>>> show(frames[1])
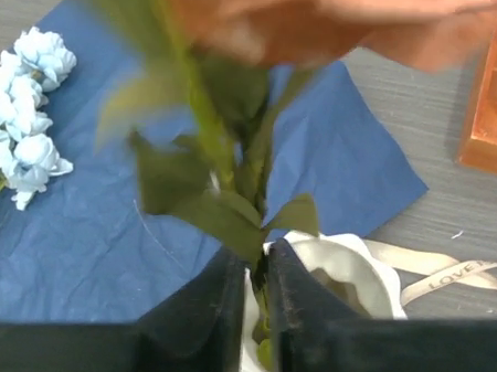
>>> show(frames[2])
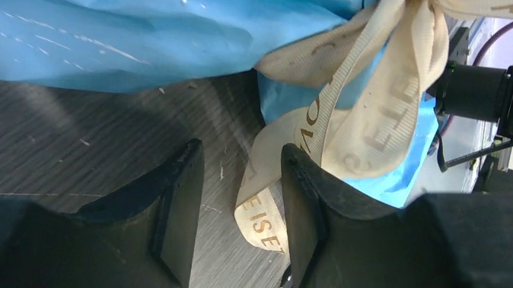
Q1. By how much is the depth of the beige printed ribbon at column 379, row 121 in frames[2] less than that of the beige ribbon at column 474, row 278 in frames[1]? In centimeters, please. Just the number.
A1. 29.7

